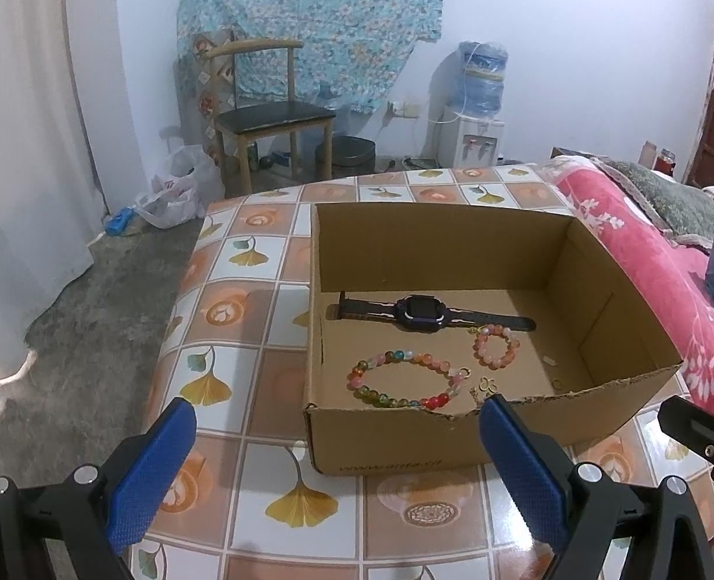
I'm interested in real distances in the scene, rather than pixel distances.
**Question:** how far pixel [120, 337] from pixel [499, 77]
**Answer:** Approximately 193.6 cm.

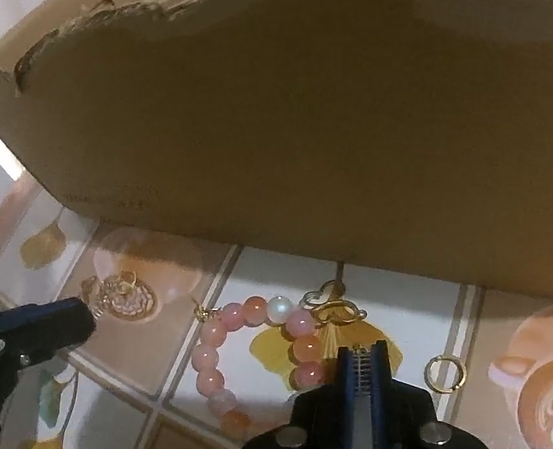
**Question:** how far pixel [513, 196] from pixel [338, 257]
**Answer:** Approximately 7.3 cm.

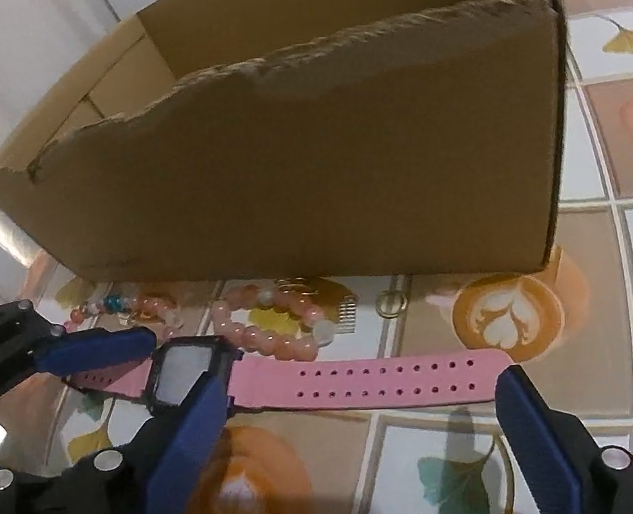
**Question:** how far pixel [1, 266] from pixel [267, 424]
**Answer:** Approximately 131.9 cm.

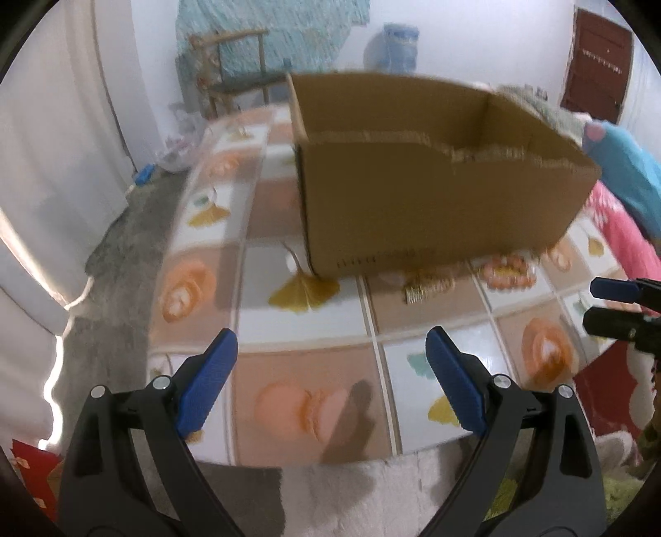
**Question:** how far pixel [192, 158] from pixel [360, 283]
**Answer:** Approximately 135.3 cm.

